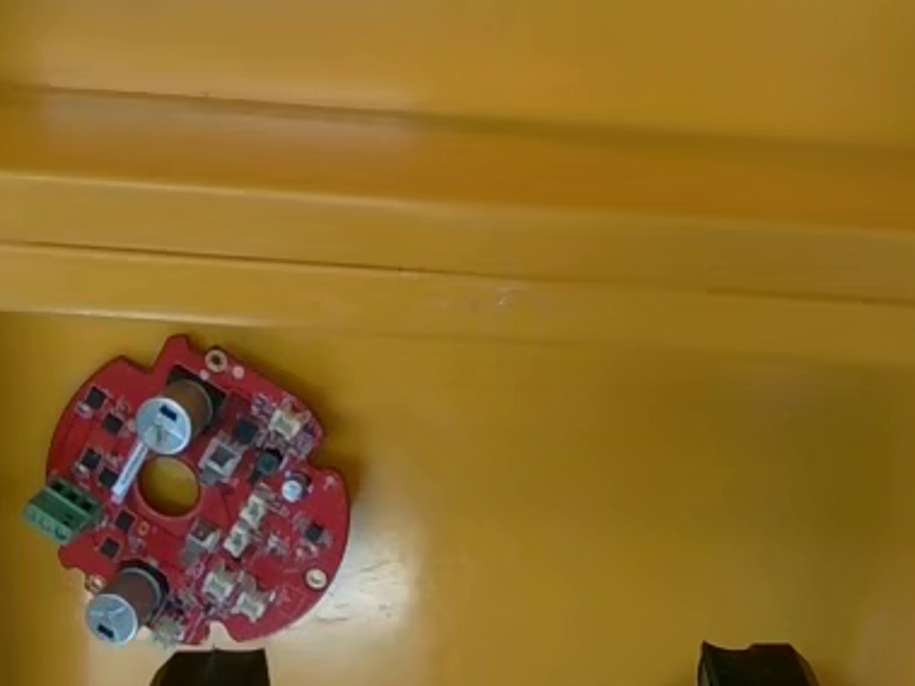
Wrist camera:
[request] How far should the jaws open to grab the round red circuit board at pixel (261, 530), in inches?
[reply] 3.6 inches
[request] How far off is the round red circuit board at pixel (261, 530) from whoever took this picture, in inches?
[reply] 10.6 inches
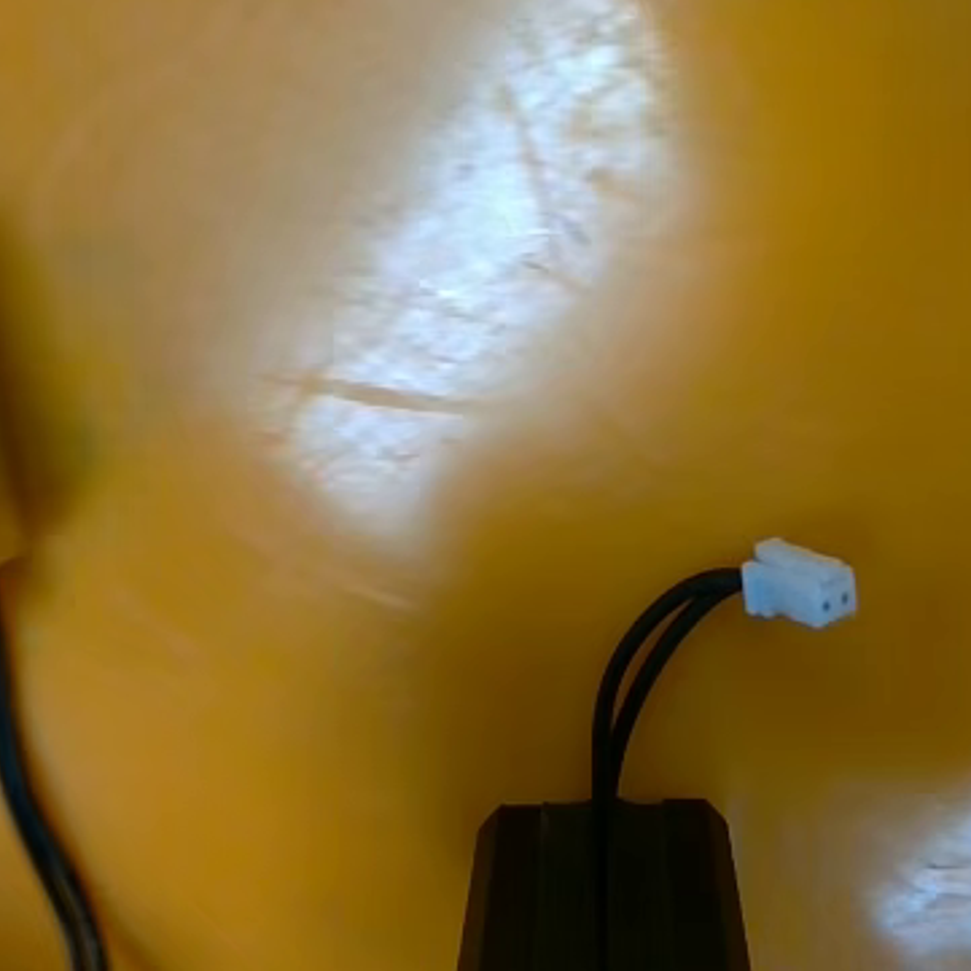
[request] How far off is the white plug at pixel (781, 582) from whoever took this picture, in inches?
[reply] 3.6 inches
